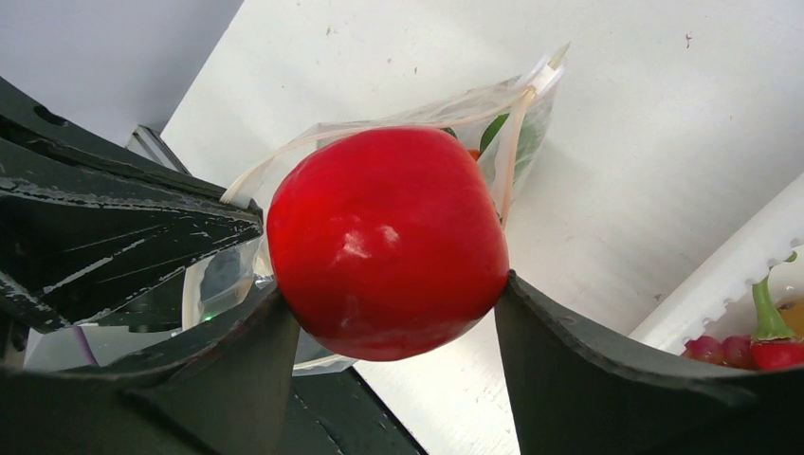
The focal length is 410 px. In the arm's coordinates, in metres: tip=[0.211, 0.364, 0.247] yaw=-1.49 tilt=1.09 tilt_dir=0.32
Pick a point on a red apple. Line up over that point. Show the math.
Red apple: pixel (389, 243)
Going straight down, the gripper lands at: (399, 280)
Offset right in the picture ≈ 0.018 m, after correcting for the viewing angle (in raw pixels, the point is left of the landing spot)
Offset up in the picture ≈ 0.008 m
Picture right, in the arm's axes = (cos(yaw), sin(yaw)) = (cos(-1.49), sin(-1.49)) = (0.081, -0.997)
Picture up, in the arm's axes = (-sin(yaw), cos(yaw)) = (0.997, 0.081)
Move = offset right × picture right + offset up × picture up = 0.018 × (0.081, -0.997) + 0.008 × (0.997, 0.081) = (0.009, -0.017) m
New position = tip + move = (0.211, 0.364) + (0.009, -0.017) = (0.220, 0.347) m
Distance to move = √(0.009² + (-0.017)²) = 0.019 m
Lined up before moving (within 0.02 m)? 0.019 < 0.02, so yes
